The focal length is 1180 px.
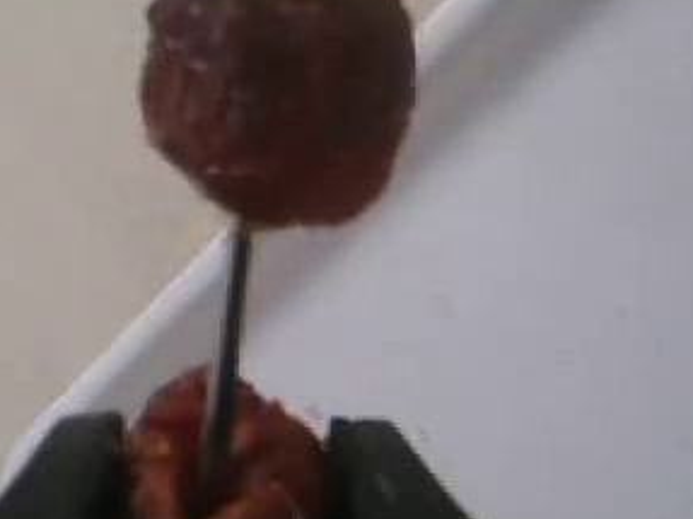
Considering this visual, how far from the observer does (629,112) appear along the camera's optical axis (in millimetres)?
224

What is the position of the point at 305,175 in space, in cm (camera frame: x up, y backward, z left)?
(0.7, -9.9, 0.3)

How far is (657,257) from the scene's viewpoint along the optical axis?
230 mm

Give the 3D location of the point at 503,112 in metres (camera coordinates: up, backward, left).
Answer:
(0.028, -0.232, -0.030)

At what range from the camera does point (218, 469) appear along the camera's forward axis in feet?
0.351

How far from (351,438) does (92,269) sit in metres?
0.172

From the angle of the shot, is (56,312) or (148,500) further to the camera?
(56,312)

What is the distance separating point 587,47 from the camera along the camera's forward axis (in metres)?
0.224

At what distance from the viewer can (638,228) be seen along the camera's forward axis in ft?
0.753

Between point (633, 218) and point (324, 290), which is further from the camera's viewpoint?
point (324, 290)

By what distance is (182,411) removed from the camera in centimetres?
11.3

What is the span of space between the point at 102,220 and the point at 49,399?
4.9 centimetres

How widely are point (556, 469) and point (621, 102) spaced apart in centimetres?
7.5

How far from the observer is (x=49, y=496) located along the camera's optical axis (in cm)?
9.6

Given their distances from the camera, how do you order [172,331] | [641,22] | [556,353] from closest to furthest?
[641,22], [556,353], [172,331]

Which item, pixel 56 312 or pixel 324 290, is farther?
pixel 56 312

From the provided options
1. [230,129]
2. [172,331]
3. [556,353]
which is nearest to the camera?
[230,129]

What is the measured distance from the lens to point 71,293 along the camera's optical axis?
0.277m

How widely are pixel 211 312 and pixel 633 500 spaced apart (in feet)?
0.307

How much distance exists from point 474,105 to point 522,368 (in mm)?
54

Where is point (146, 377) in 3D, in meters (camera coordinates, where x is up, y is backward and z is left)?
(-0.027, -0.271, 0.046)

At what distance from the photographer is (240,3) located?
9.7 cm
